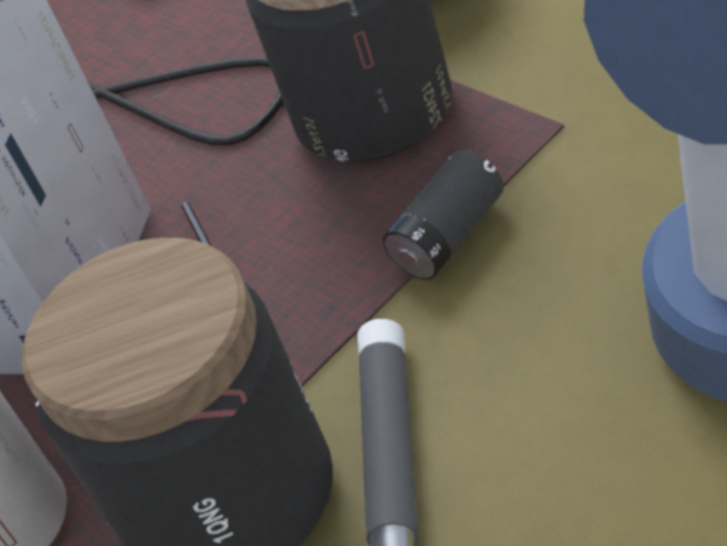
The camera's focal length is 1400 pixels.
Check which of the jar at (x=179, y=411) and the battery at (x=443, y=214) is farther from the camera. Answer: the battery
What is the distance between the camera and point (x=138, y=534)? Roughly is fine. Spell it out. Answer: forty-six centimetres
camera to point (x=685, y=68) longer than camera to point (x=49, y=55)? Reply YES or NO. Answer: NO
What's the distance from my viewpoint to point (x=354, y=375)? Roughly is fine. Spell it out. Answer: fifty-four centimetres
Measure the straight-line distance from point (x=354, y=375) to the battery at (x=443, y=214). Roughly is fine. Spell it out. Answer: seven centimetres
